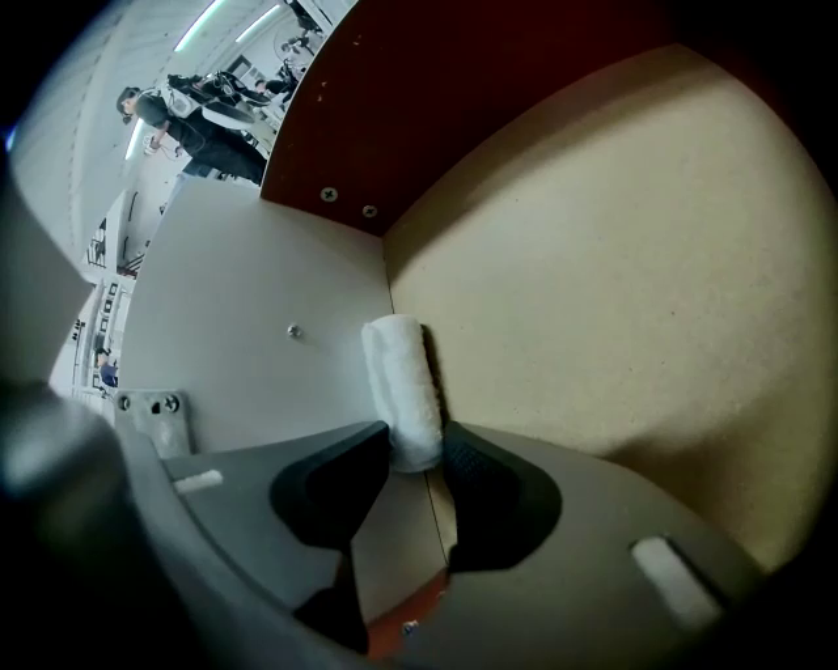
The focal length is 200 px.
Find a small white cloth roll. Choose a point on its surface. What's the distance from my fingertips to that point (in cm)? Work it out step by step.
Where the fingertips would meet: pixel (405, 422), depth ~ 10.7 cm
Small white cloth roll: pixel (394, 347), depth ~ 10.5 cm
Ahead = object depth - fingertip depth = 10.5 - 10.7 = -0.2 cm
Right of the fingertips ~ -0.5 cm
Down from the fingertips ~ -4.4 cm
Straight-line distance = sqrt(ahead**2 + right**2 + down**2) = sqrt((-0.2)**2 + (-0.5)**2 + (-4.4)**2) = 4.4 cm
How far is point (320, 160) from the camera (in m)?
0.088
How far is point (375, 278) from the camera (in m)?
0.144
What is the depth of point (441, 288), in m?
0.113
